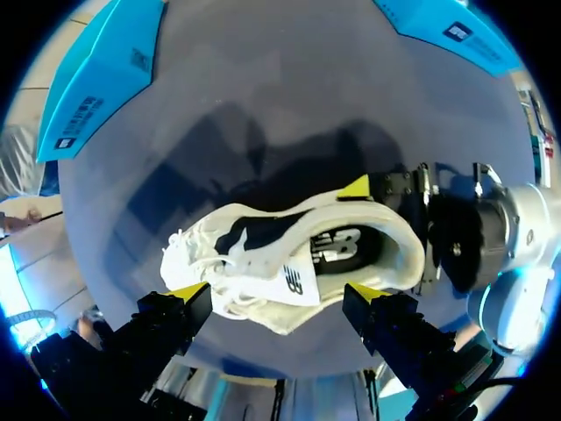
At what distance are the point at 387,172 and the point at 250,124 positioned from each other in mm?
174

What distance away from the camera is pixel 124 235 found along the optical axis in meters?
0.260

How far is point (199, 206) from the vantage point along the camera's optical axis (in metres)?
0.228

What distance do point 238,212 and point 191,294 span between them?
127 millimetres

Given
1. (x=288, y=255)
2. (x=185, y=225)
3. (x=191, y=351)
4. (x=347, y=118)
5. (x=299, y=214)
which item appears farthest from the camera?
(x=191, y=351)

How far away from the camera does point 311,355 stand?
27.4 cm

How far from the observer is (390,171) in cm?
19.3

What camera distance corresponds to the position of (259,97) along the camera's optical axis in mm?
189

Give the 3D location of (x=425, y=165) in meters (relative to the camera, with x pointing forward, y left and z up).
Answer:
(0.131, -0.140, 0.047)

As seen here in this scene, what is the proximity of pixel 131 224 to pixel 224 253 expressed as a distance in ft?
0.756

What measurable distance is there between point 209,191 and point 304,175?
0.388 feet

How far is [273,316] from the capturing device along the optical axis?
130 mm

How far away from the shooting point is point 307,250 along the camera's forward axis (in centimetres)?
12.8

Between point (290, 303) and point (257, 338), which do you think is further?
point (257, 338)

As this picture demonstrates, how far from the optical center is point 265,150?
204 millimetres

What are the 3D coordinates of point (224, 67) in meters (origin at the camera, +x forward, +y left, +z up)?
(0.181, 0.072, 0.195)

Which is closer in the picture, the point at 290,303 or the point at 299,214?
the point at 290,303

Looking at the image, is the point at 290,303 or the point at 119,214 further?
the point at 119,214

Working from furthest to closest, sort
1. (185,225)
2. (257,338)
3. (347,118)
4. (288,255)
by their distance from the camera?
(257,338), (185,225), (347,118), (288,255)

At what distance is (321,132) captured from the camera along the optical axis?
193mm

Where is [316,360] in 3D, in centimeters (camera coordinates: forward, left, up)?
(27.7, -7.3, -28.6)

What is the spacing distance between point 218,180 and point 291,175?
0.089 m

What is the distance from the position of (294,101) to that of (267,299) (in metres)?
0.210
